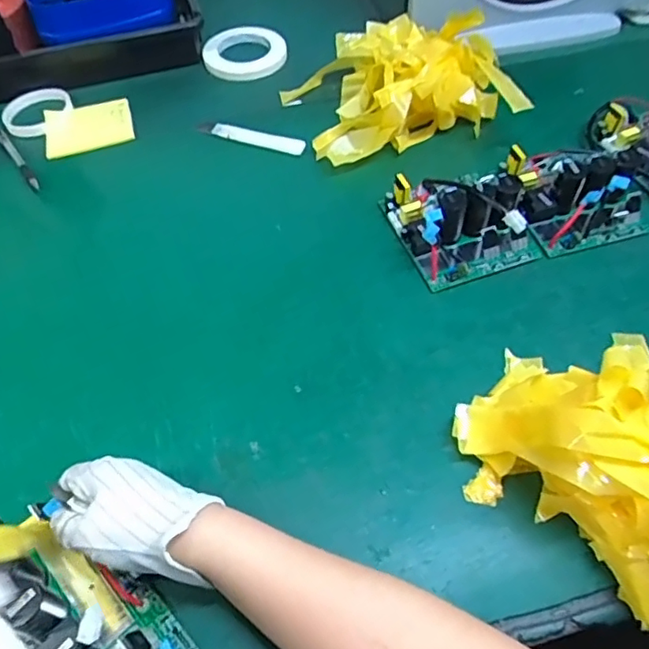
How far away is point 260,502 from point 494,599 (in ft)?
0.602

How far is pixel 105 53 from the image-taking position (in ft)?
2.679

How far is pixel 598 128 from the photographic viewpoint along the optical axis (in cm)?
69.1

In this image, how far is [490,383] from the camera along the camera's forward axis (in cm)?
51.3

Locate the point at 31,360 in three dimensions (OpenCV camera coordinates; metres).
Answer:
(-0.273, 0.034, 0.531)

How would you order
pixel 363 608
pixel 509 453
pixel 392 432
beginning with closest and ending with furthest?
1. pixel 363 608
2. pixel 509 453
3. pixel 392 432

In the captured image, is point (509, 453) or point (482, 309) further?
point (482, 309)

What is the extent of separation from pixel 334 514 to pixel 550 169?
45.0cm

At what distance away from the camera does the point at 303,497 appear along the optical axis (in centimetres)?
45.1

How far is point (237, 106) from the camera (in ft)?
2.463

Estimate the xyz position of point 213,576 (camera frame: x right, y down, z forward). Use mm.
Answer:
(-70, 159, 361)

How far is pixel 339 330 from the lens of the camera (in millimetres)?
537

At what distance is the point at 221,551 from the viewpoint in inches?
14.09

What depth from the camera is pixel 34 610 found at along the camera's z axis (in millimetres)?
363

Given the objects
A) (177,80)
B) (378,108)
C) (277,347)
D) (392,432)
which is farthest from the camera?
(177,80)

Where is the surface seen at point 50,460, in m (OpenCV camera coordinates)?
(-0.227, 0.113, 0.475)

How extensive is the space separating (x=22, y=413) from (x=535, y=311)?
1.553ft

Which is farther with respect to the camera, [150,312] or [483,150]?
[483,150]

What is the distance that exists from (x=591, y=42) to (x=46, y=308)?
819 mm

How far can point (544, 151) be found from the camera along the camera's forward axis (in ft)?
2.243

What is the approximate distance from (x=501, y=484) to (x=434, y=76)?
0.455 meters

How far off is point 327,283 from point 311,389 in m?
0.118

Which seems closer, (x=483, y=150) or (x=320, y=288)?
(x=320, y=288)
